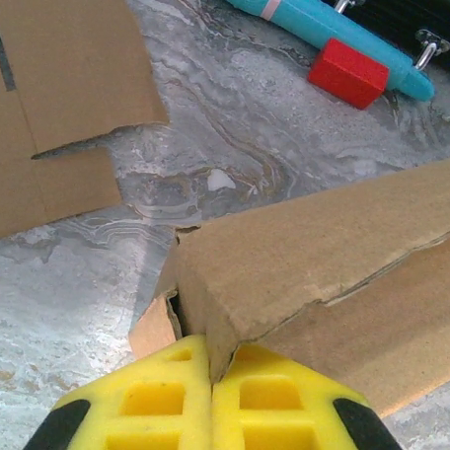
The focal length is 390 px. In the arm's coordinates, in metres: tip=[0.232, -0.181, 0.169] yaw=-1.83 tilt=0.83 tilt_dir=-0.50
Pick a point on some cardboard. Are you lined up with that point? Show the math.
Cardboard: pixel (394, 240)
Where the gripper would land if lowered vertically: (142, 358)
Error right in the picture: about 0.046 m
Error up in the picture: about 0.029 m
Picture right, in the arm's axes = (cos(yaw), sin(yaw)) = (cos(-1.83), sin(-1.83)) = (-0.256, -0.967)
Picture up, in the arm's axes = (-sin(yaw), cos(yaw)) = (0.967, -0.256)
Move = error right * picture right + error up * picture up = 0.046 * (-0.256, -0.967) + 0.029 * (0.967, -0.256) = (0.016, -0.052) m
New position = tip + move = (0.232, -0.181) + (0.016, -0.052) = (0.248, -0.233) m
Length of the move = sqrt(0.016^2 + (-0.052)^2) = 0.054 m
Lined up (within 0.02 m)? 0.054 >= 0.02, so no
